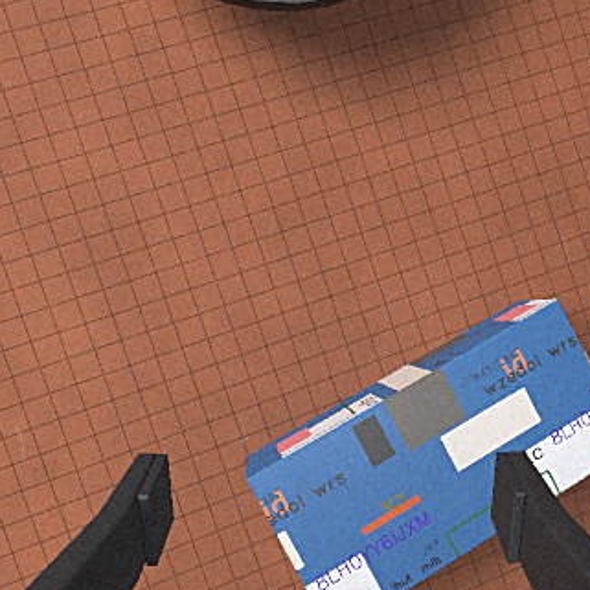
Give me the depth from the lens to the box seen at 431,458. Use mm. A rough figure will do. 225 millimeters
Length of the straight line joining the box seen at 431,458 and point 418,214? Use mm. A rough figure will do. 100 millimeters
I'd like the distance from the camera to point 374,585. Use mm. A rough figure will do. 221 millimeters
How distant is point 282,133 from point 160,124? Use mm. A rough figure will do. 48 millimeters
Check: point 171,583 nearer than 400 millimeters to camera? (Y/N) Y
